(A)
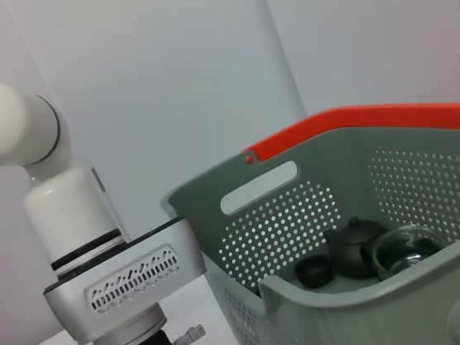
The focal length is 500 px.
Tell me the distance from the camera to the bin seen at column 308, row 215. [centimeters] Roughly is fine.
64 centimeters

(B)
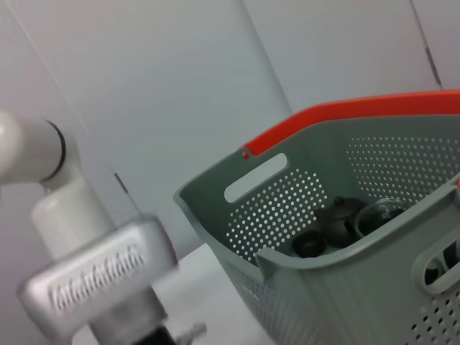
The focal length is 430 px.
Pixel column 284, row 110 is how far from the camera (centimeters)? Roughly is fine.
89 centimeters

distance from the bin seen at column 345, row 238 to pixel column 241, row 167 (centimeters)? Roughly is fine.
16 centimeters

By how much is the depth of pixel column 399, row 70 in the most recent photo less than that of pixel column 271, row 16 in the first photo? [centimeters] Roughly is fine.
26 centimeters

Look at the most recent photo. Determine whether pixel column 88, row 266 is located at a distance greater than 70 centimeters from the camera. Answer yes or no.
no

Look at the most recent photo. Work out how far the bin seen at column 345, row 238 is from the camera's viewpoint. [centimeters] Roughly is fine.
56 centimeters

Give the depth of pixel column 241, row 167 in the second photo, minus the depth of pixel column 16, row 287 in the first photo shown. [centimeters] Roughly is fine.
-21 centimeters

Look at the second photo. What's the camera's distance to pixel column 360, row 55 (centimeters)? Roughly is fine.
60 centimeters

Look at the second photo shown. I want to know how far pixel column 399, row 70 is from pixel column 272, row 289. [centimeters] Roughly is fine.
35 centimeters

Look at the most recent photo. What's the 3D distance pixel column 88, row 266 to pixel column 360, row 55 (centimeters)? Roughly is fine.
45 centimeters

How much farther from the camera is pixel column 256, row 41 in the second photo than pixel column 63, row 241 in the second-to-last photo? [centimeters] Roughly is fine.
45 centimeters

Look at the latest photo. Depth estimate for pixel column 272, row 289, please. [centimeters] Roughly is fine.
36 centimeters

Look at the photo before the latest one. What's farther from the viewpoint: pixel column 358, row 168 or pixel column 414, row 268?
pixel column 358, row 168

